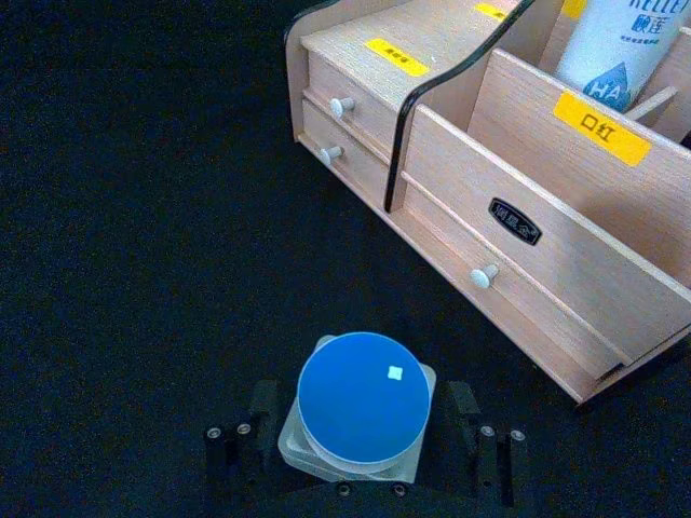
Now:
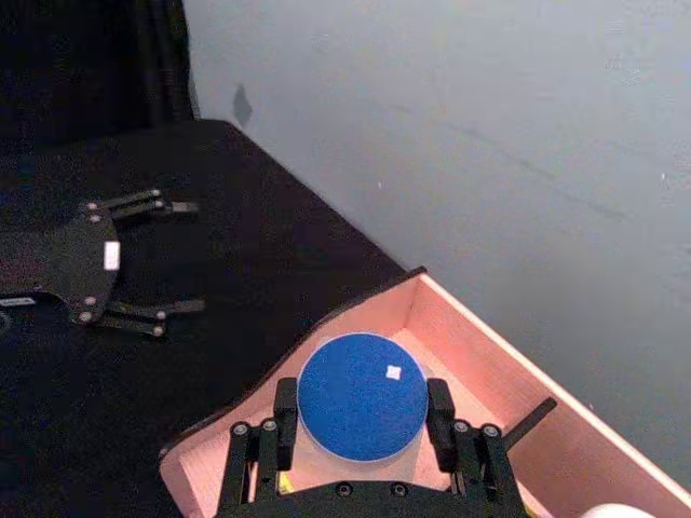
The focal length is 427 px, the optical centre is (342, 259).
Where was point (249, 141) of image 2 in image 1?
out of view
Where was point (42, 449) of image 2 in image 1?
[163, 109]
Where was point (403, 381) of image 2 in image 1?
moved
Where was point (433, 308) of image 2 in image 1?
out of view
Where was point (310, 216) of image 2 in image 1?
out of view
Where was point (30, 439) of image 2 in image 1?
[151, 104]
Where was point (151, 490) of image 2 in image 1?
[261, 128]
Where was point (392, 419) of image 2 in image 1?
moved
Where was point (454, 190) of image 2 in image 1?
out of view
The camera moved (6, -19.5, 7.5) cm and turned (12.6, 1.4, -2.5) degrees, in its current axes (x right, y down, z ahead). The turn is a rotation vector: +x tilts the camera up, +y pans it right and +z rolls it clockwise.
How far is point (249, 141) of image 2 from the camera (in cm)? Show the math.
Same point in image 1: out of view, so can't triangulate
Depth by eye: about 69.6 cm
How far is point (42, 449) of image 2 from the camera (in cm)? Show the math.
Same point in image 1: (163, 109)
Lens distortion: small
Without the rotation = (163, 109) rotated by (-12.6, -1.4, 2.5) degrees = (165, 200)
Parallax in y = 200 - 449 = -249 px
Pixels from centre = 200 - 259 = -59 px
Depth = (focal length * move down - pixels from centre * move ahead) / parallax = (427 * (-19.5) - (-59) * 7.5) / (-249) = (-8326.5 - (-442.5)) / (-249) = -7884 / (-249) = 31.7 cm
